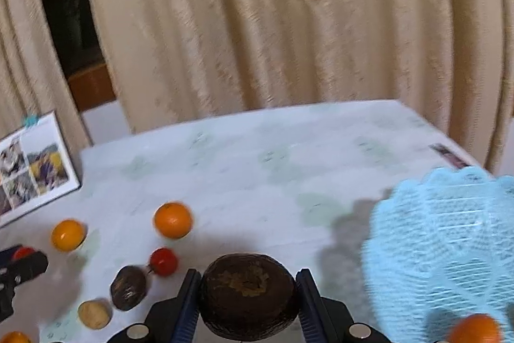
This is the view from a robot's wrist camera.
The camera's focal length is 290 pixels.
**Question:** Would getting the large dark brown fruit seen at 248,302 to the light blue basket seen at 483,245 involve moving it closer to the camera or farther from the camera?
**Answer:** Farther.

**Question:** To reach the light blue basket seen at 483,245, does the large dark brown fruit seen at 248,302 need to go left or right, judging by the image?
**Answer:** Right.

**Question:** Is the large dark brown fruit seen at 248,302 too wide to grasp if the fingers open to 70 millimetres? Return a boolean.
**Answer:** False

